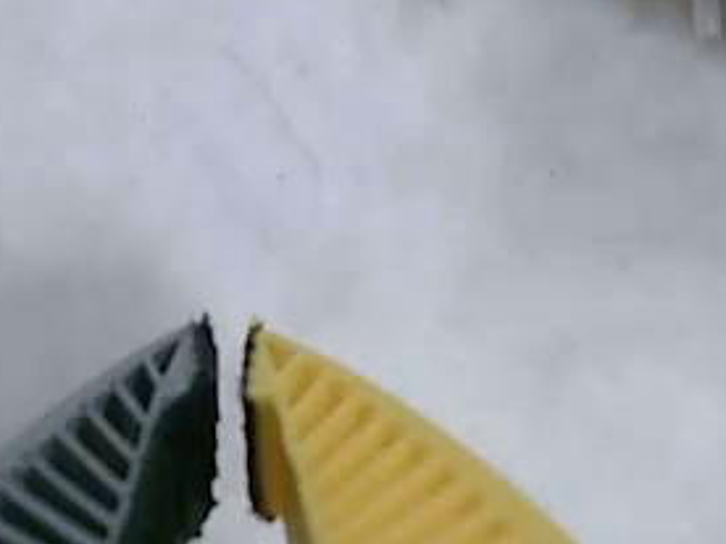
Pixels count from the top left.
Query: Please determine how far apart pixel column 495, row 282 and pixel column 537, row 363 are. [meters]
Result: 0.012 m
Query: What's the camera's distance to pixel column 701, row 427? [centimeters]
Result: 16.2 cm
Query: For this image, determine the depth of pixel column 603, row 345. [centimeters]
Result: 16.2 cm
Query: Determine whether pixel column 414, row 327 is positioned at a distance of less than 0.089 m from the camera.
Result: no
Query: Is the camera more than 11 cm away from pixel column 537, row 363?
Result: yes
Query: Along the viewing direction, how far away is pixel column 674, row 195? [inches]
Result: 6.4 in
